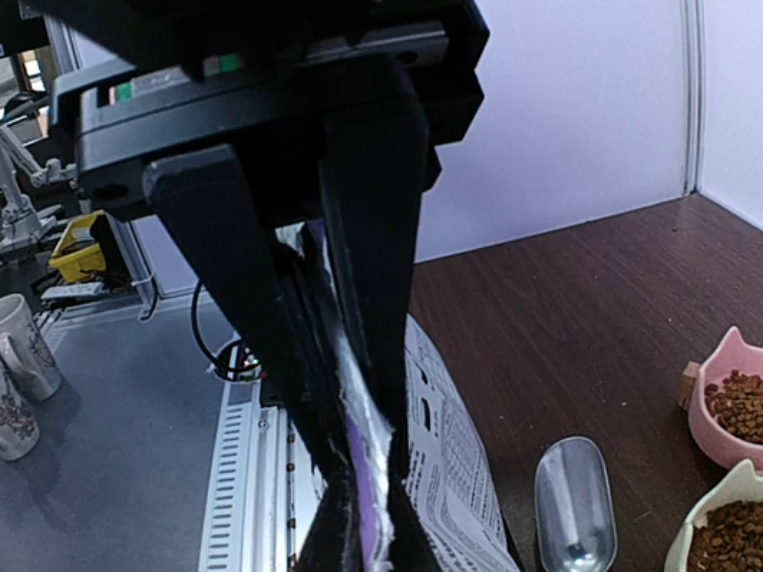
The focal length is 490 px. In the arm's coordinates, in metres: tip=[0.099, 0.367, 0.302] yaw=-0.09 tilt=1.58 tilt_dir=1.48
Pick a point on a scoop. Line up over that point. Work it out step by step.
Scoop: at (575, 525)
Spot straight below the gripper: (366, 489)
Error right in the picture ≈ 0.114 m
Error up in the picture ≈ 0.121 m (as if seen from straight overhead; perspective puts the point's pixel below the landing spot)
Picture right, in the arm's axes = (cos(yaw), sin(yaw)) = (cos(-0.09), sin(-0.09)) = (0.996, -0.090)
Picture up, in the arm's axes = (-sin(yaw), cos(yaw)) = (0.090, 0.996)
Move = error right × picture right + error up × picture up = 0.114 × (0.996, -0.090) + 0.121 × (0.090, 0.996) = (0.124, 0.110) m
Target = tip + move = (0.099, 0.367) + (0.124, 0.110) = (0.223, 0.477) m
Distance to move = √(0.124² + 0.110²) = 0.166 m
Already lined up (within 0.02 m)? 0.166 ≥ 0.02, so no
